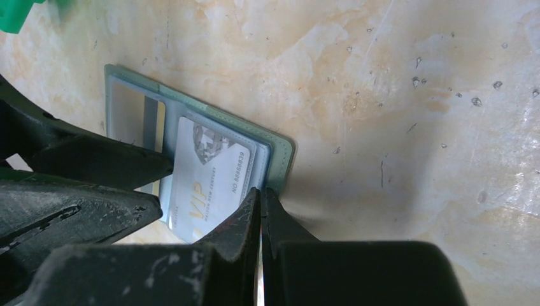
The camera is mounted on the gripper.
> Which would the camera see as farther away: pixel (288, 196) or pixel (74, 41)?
pixel (74, 41)
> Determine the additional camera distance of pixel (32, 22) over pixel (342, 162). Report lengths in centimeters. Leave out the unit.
13.0
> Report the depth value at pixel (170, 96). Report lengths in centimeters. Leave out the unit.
17.4
